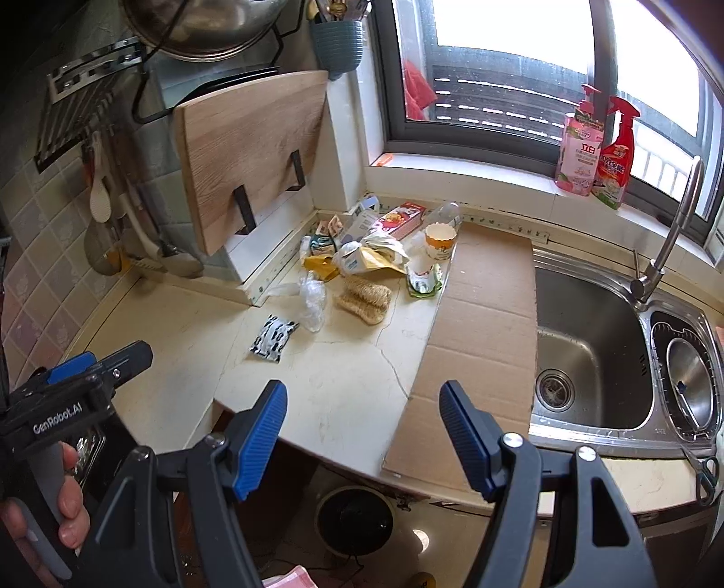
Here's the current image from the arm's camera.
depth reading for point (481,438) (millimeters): 80
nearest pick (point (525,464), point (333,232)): point (525,464)
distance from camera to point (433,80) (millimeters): 985
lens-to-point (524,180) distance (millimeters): 489
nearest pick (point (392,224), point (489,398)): point (489,398)
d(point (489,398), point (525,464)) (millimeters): 277
